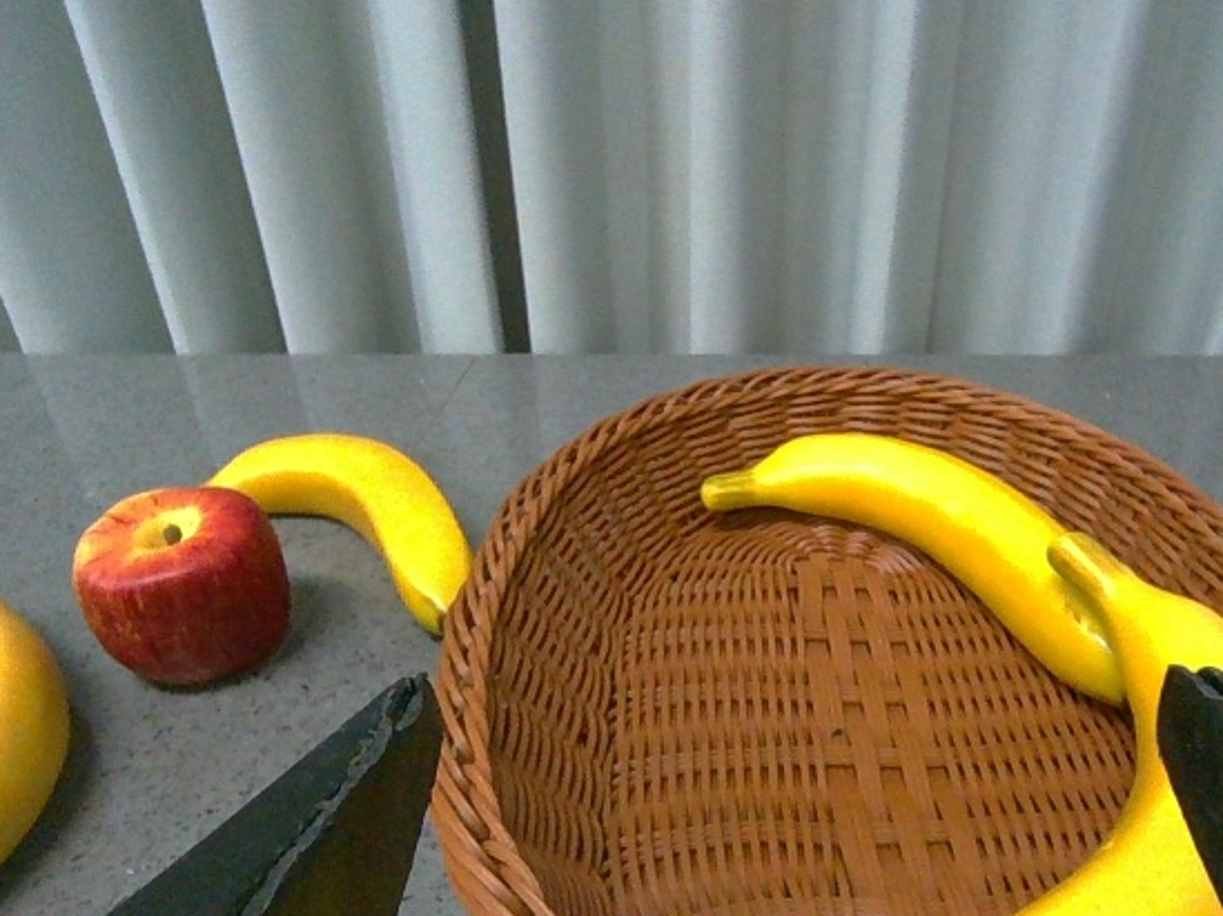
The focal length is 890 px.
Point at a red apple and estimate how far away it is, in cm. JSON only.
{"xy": [179, 571], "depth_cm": 30.5}
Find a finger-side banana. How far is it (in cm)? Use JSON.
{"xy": [916, 493], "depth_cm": 36.6}
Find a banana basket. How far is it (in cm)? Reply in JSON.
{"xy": [758, 767], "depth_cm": 28.3}
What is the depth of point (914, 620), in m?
0.347
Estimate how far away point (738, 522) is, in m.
0.399
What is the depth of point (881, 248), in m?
0.606
